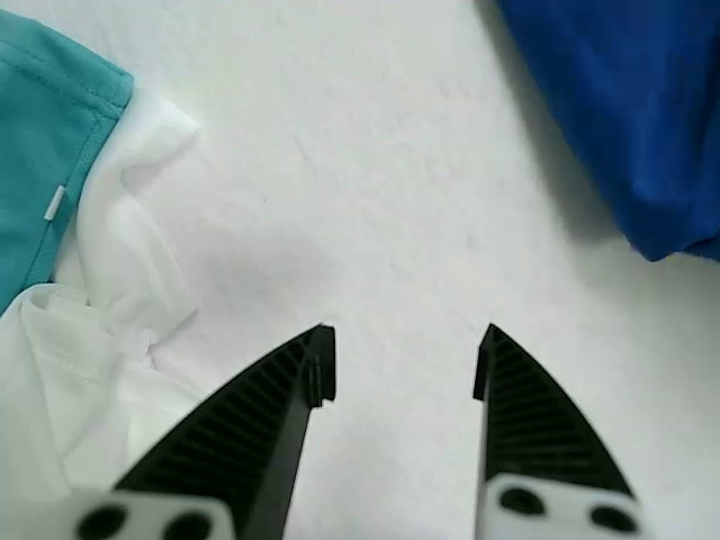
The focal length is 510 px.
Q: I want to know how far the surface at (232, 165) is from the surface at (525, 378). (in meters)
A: 0.137 m or so.
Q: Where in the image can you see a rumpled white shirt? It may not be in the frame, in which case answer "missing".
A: (68, 372)
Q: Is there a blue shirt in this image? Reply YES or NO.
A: YES
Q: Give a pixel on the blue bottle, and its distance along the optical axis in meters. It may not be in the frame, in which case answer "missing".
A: missing
